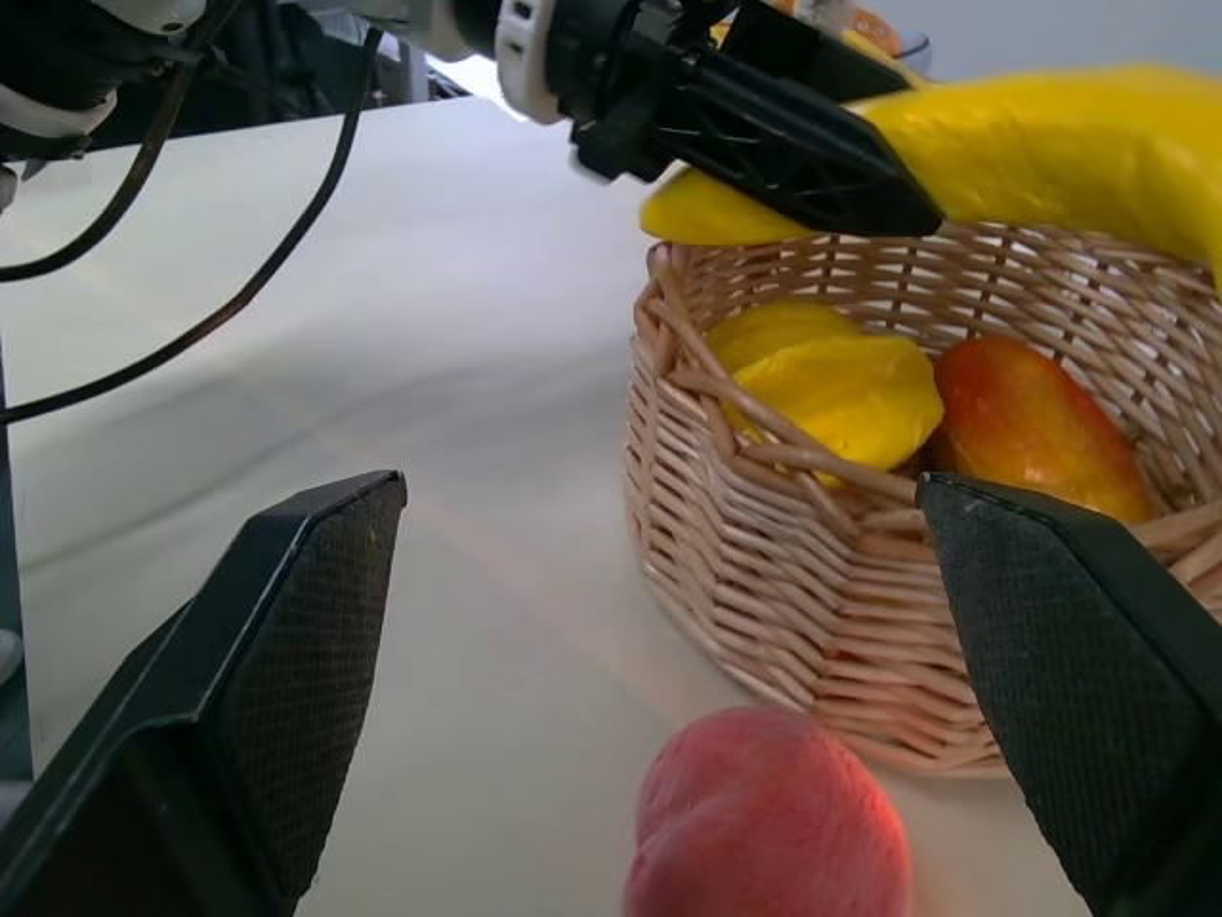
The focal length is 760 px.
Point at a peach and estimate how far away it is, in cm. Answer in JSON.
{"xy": [764, 822], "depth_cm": 15.5}
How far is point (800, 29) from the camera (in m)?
0.199
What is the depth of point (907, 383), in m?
0.246
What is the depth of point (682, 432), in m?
0.197
